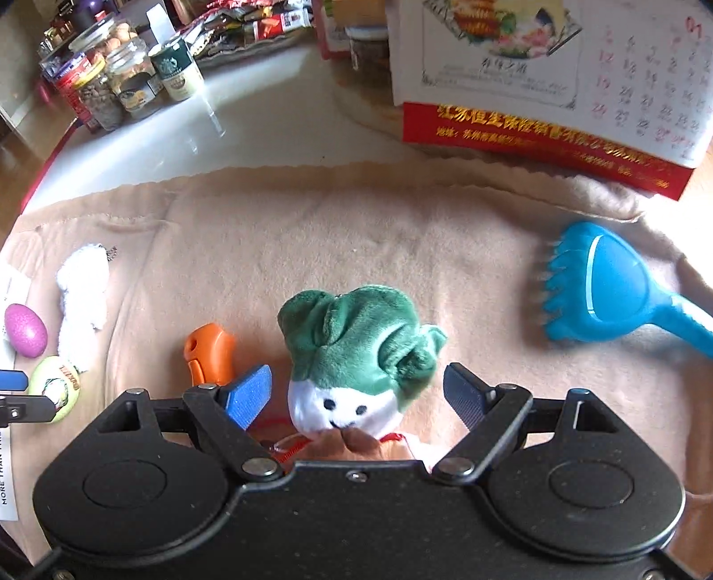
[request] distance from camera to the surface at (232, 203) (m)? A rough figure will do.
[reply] I'd say 0.27m.
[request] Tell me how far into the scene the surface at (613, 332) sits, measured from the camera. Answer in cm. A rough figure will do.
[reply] Roughly 16cm.
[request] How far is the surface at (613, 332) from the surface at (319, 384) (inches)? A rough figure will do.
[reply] 7in
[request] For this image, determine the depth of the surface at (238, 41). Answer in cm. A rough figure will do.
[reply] Maybe 37cm.
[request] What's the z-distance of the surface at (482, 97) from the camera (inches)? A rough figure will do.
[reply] Looks like 6in.
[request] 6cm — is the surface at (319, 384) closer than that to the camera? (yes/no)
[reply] No.
